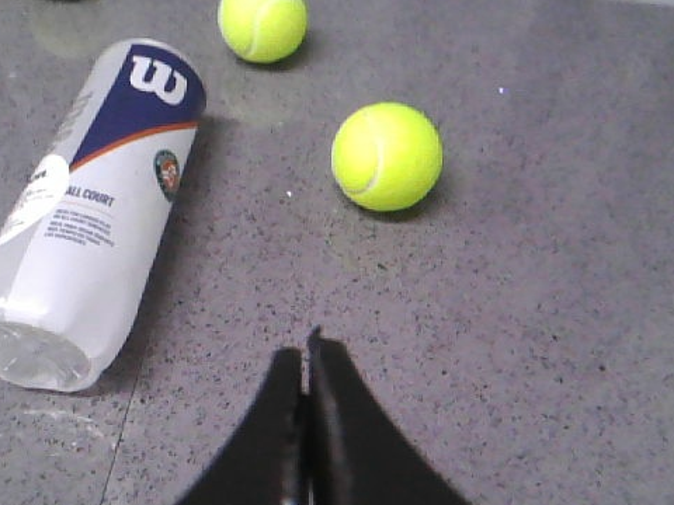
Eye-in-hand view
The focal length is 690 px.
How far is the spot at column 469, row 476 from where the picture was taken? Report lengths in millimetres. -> Roughly 330mm from the viewpoint.
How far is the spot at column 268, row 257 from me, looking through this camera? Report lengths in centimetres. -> Somewhere near 40.6cm.
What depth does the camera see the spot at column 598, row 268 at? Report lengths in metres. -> Estimated at 0.425m.
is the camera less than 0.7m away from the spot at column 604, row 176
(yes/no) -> Yes.
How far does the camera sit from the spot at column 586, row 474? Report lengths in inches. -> Depth: 13.3in.
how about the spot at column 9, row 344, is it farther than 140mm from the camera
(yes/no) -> Yes.
